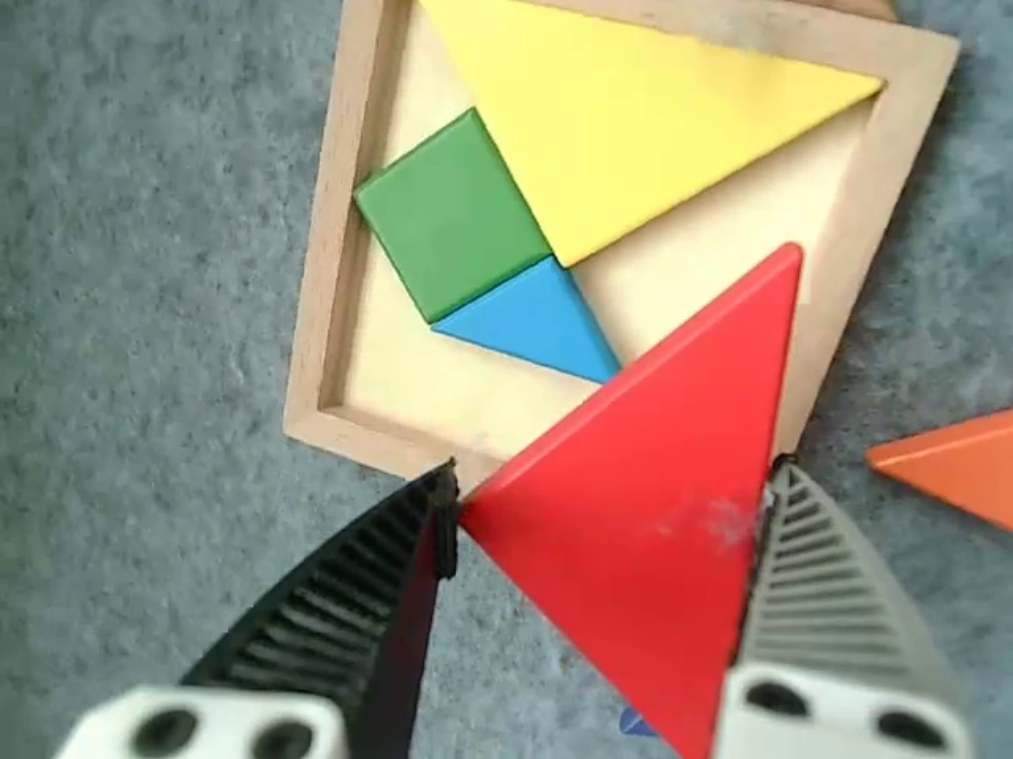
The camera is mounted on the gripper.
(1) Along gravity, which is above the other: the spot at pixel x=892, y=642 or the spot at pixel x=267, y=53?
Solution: the spot at pixel x=892, y=642
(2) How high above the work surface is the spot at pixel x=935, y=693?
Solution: approximately 9.1 centimetres
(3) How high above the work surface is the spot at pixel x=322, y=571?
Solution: approximately 8.7 centimetres
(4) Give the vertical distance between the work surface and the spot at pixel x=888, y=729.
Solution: approximately 9.7 centimetres
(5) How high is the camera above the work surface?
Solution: approximately 16.3 centimetres
